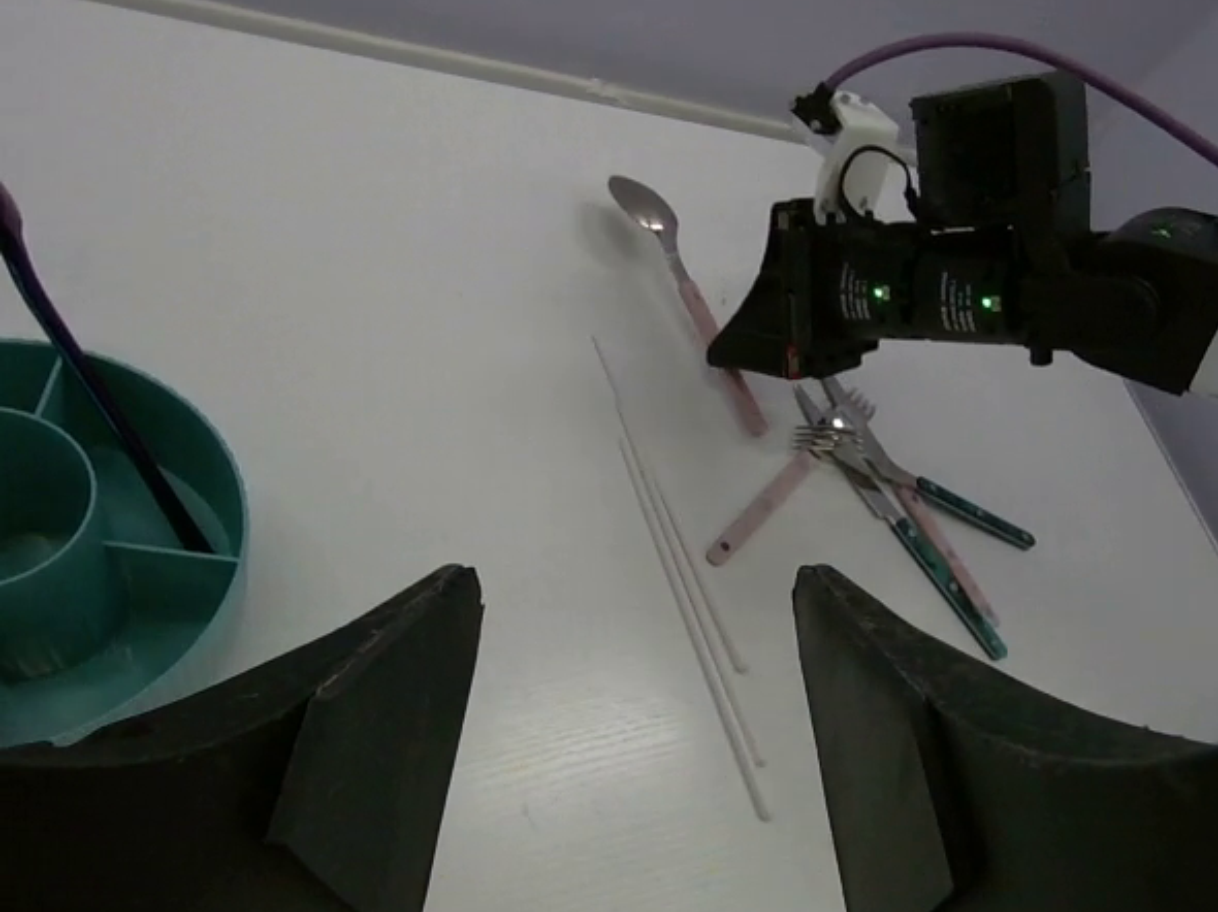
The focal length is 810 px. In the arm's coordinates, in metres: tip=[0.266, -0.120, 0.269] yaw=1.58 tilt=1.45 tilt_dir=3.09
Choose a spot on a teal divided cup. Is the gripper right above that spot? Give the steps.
Teal divided cup: pixel (62, 587)
Spot straight below the gripper: (408, 811)
Error right in the picture ≈ -0.128 m
Error up in the picture ≈ 0.040 m
Picture right, in the arm's axes = (cos(yaw), sin(yaw)) = (cos(1.58), sin(1.58)) = (-0.009, 1.000)
Picture up, in the arm's axes = (-sin(yaw), cos(yaw)) = (-1.000, -0.009)
Move = error right · picture right + error up · picture up = -0.128 · (-0.009, 1.000) + 0.040 · (-1.000, -0.009) = (-0.039, -0.128) m
New position = tip + move = (0.266, -0.120) + (-0.039, -0.128) = (0.227, -0.248) m
Length of the move = √((-0.039)² + (-0.128)²) = 0.134 m
Lined up (within 0.02 m)? 0.134 ≥ 0.02, so no
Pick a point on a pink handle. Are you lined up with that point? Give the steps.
Pink handle: pixel (768, 500)
Spot straight below the gripper: (408, 811)
Error right in the picture ≈ 0.190 m
Error up in the picture ≈ 0.196 m
Picture right, in the arm's axes = (cos(yaw), sin(yaw)) = (cos(1.58), sin(1.58)) = (-0.009, 1.000)
Picture up, in the arm's axes = (-sin(yaw), cos(yaw)) = (-1.000, -0.009)
Move = error right · picture right + error up · picture up = 0.190 · (-0.009, 1.000) + 0.196 · (-1.000, -0.009) = (-0.198, 0.188) m
New position = tip + move = (0.266, -0.120) + (-0.198, 0.188) = (0.068, 0.068) m
Length of the move = √((-0.198)² + 0.188²) = 0.273 m
Lined up (within 0.02 m)? 0.273 ≥ 0.02, so no
